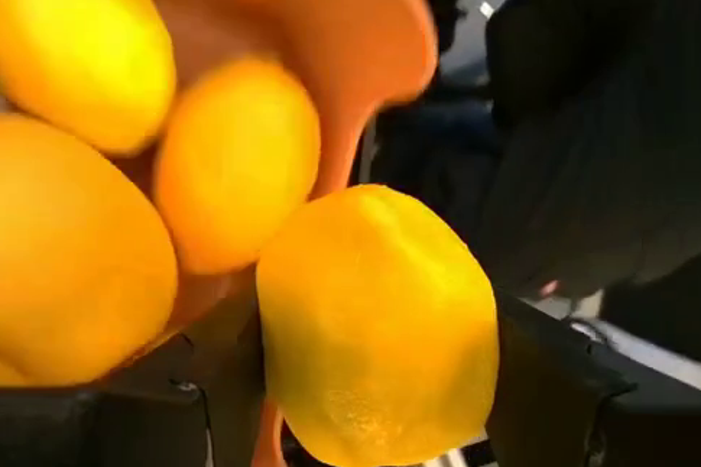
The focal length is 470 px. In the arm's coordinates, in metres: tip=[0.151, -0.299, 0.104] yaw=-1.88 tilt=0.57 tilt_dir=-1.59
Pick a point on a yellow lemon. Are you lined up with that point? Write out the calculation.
Yellow lemon: pixel (379, 330)
Spot straight below the gripper: (251, 245)
Offset right in the image ≈ -0.013 m, after correcting for the viewing angle (in raw pixels, the point is right of the landing spot)
Offset up in the image ≈ 0.005 m, after correcting for the viewing angle (in raw pixels, the point is below the landing spot)
Image right, in the arm's axes = (cos(yaw), sin(yaw)) = (cos(-1.88), sin(-1.88)) = (-0.304, -0.953)
Image up, in the arm's axes = (-sin(yaw), cos(yaw)) = (0.953, -0.304)
Move = offset right · image right + offset up · image up = -0.013 · (-0.304, -0.953) + 0.005 · (0.953, -0.304) = (0.009, 0.011) m
Goal = tip + move = (0.151, -0.299) + (0.009, 0.011) = (0.160, -0.288) m
Distance to move = √(0.009² + 0.011²) = 0.014 m
Lined up (within 0.02 m)? 0.014 < 0.02, so yes
